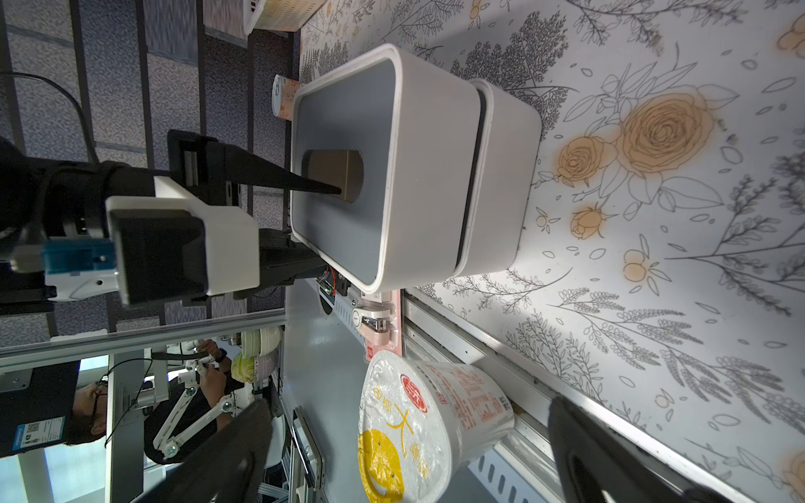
The three-part move needed to put the fingertips on the top grey tissue box at <431, 174> is 1.2 centimeters to the right, 5.6 centimeters up and 9.1 centimeters forward.
